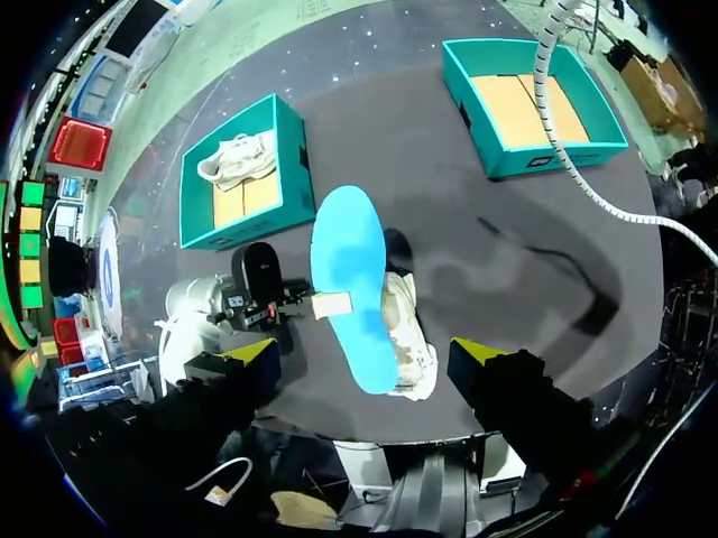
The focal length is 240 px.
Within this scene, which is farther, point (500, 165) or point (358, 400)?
point (358, 400)

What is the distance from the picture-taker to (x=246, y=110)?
0.449 meters

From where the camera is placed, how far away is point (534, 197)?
1.349 ft

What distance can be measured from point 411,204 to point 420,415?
1.625 feet

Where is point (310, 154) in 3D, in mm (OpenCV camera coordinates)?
(-137, -265, 555)

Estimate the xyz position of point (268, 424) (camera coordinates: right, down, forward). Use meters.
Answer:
(-0.316, 0.551, 0.600)

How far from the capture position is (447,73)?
410 millimetres

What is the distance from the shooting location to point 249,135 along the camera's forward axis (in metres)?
0.543

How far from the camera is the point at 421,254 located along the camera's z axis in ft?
1.582

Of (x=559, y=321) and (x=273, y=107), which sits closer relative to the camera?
(x=559, y=321)

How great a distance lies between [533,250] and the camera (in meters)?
0.414

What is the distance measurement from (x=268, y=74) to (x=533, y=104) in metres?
0.848

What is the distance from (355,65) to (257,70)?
43.7 cm

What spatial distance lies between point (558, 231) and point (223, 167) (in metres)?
0.817

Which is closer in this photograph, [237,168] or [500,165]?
[500,165]

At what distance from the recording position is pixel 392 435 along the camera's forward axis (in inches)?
19.27

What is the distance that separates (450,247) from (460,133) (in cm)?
26.2

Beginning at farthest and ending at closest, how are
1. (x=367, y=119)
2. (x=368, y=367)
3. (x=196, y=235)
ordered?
(x=196, y=235), (x=367, y=119), (x=368, y=367)

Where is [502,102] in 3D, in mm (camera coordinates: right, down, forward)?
(336, -380, 416)

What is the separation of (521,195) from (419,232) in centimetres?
24.7

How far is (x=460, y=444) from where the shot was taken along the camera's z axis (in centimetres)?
70.1

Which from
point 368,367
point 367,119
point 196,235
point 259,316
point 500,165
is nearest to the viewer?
point 259,316

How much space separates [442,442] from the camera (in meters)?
0.687
